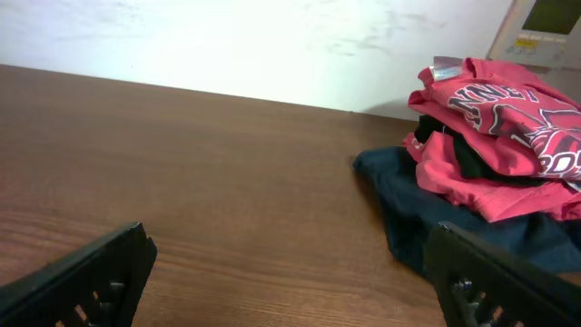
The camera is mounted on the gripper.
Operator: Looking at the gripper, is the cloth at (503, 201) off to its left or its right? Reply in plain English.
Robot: With respect to the fingers, the cloth at (503, 201) is located on the right.
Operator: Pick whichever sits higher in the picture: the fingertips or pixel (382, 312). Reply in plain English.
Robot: In the picture, the fingertips appear higher than pixel (382, 312).
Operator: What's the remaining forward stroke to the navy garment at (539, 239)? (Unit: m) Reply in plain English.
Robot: Along the gripper's pointing direction, the navy garment at (539, 239) lies ahead of the fingertips by 0.161 m.
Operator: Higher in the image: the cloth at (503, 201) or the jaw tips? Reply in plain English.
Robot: In the image, the cloth at (503, 201) appears higher than the jaw tips.
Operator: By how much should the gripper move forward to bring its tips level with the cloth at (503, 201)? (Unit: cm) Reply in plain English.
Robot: Looking down the gripper's axis, the fingertips are behind the cloth at (503, 201) by 17.5 cm.
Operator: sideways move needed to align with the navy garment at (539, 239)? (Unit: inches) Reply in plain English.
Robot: Lining my fingers up with the navy garment at (539, 239) takes a sideways move of 9.8 in right.
